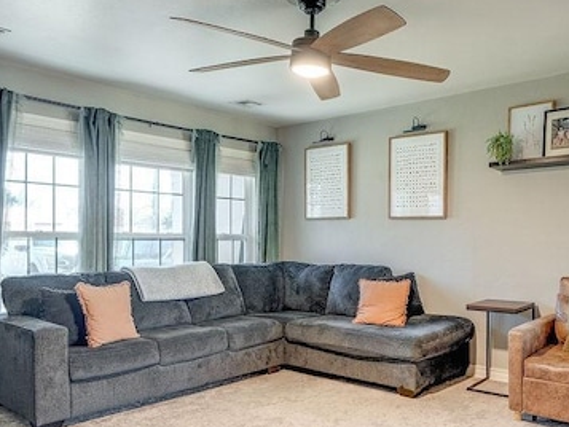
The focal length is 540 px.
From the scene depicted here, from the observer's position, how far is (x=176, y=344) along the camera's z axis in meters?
4.17

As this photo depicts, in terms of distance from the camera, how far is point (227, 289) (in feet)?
17.2

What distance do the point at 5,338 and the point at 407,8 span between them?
3.39m

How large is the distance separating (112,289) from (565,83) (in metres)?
3.84

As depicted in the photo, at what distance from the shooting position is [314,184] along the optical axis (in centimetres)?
603

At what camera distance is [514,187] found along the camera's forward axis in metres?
4.34

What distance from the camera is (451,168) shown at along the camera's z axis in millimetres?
4786

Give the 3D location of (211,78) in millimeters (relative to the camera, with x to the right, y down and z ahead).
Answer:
(-579, -1112, 4728)

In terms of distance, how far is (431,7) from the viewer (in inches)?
119

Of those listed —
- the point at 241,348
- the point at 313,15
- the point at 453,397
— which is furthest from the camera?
the point at 241,348

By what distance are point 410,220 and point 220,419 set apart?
8.42 feet

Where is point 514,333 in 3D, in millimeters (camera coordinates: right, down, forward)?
(1506, 790, 3308)

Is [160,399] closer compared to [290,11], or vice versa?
[290,11]

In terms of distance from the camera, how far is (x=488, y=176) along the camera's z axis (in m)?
4.51

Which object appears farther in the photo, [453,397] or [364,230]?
[364,230]

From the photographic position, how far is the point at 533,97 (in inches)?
166

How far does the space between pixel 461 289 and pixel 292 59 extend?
278 centimetres

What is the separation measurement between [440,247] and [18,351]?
11.1ft

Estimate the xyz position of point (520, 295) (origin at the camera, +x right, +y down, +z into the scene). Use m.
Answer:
(1.97, 0.68, 4.22)

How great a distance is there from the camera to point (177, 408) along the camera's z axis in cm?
392

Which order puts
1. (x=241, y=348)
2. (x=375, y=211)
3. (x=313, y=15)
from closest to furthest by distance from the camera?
(x=313, y=15) → (x=241, y=348) → (x=375, y=211)

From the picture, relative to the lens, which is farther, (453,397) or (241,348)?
(241,348)

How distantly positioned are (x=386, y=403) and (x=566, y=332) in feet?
4.58
